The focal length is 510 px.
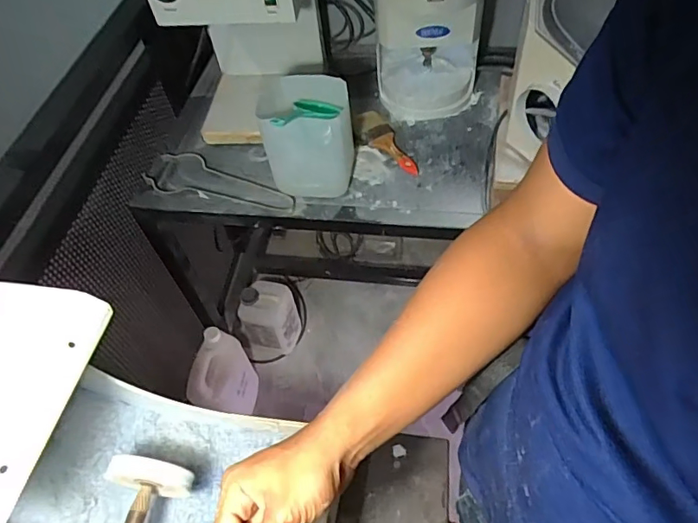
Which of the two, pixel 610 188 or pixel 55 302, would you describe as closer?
pixel 610 188

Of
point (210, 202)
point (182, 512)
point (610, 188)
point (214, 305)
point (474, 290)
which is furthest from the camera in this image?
point (214, 305)

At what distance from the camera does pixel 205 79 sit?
114.1cm

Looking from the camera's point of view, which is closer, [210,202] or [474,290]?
[474,290]

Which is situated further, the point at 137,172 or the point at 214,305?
the point at 214,305

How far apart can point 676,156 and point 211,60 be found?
42.36 inches

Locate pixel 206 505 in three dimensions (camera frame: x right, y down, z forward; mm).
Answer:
(-175, 299, 628)

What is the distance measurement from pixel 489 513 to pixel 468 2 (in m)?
0.845

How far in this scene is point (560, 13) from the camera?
0.723 m

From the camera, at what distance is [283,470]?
39.3 centimetres

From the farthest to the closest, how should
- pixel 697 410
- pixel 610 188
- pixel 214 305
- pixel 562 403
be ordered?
pixel 214 305, pixel 562 403, pixel 610 188, pixel 697 410

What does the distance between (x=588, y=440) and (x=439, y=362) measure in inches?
5.58

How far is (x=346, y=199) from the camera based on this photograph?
0.954 metres

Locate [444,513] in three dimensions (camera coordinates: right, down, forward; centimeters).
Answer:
(11.5, 30.4, 61.2)

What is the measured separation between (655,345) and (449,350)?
186mm

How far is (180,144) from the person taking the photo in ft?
3.521

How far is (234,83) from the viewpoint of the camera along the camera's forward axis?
1.147 m

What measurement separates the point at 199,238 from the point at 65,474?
879 mm

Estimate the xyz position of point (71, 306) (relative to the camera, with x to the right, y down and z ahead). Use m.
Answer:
(-0.236, 0.038, 0.439)

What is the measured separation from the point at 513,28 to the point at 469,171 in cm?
45.5

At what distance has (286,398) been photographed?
1.486 metres

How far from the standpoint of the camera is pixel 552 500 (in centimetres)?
35.0

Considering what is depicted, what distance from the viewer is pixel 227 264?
1.482 m
